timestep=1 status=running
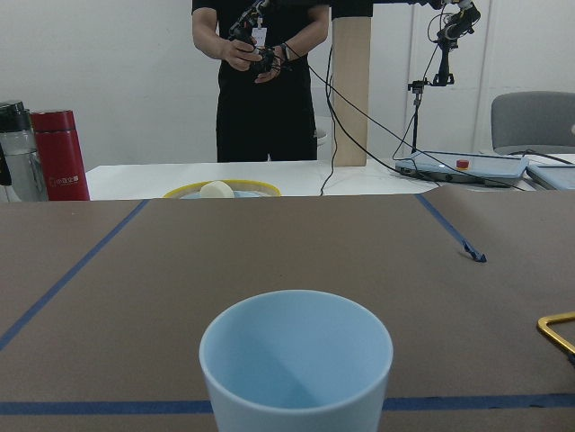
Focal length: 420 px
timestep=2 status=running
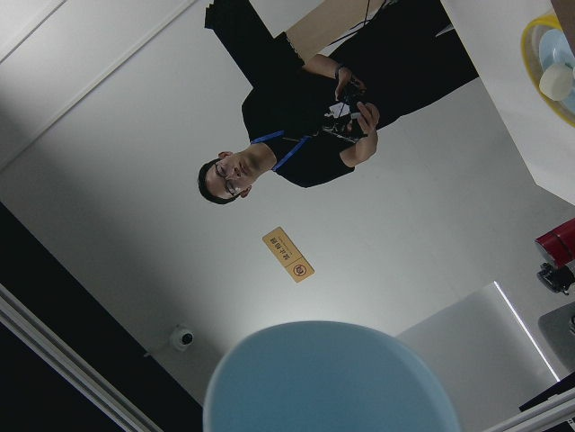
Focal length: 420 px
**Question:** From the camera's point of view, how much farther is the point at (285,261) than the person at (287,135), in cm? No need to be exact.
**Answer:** Roughly 156cm farther from the camera.

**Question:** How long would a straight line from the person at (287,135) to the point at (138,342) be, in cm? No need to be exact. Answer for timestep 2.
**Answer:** I get 243cm.

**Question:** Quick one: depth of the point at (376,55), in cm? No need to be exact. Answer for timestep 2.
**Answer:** It's roughly 150cm from the lens.

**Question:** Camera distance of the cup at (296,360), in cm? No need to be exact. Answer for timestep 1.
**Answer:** Maybe 21cm.

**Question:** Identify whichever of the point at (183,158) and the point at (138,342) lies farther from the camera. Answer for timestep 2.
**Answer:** The point at (138,342) is more distant.

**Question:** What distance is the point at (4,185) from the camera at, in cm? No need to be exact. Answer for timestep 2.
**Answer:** Its depth is about 269cm.

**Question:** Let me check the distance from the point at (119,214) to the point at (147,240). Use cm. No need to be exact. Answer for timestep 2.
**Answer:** It's about 25cm.

